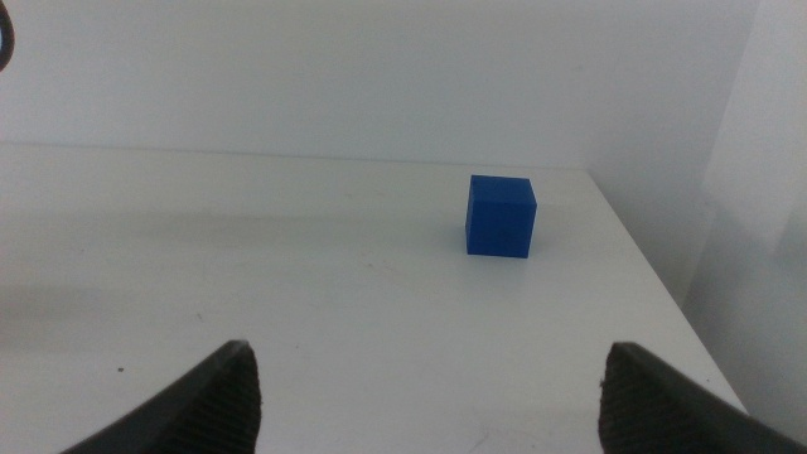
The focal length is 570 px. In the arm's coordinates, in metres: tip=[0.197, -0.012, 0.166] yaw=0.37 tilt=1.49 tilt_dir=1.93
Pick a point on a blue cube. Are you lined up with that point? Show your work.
Blue cube: at (501, 216)
Going straight down, the gripper lands: below the picture
Offset right in the picture ≈ 0.076 m
Offset up in the picture ≈ 0.321 m
Picture right, in the arm's axes = (cos(yaw), sin(yaw)) = (cos(0.37), sin(0.37)) = (0.932, 0.362)
Picture up, in the arm's axes = (-sin(yaw), cos(yaw)) = (-0.362, 0.932)
Move = offset right × picture right + offset up × picture up = 0.076 × (0.932, 0.362) + 0.321 × (-0.362, 0.932) = (-0.045, 0.327) m
New position = tip + move = (0.197, -0.012) + (-0.045, 0.327) = (0.152, 0.315) m
Length of the move = √((-0.045)² + 0.327²) = 0.330 m
Lined up (within 0.02 m)? 0.330 ≥ 0.02, so no
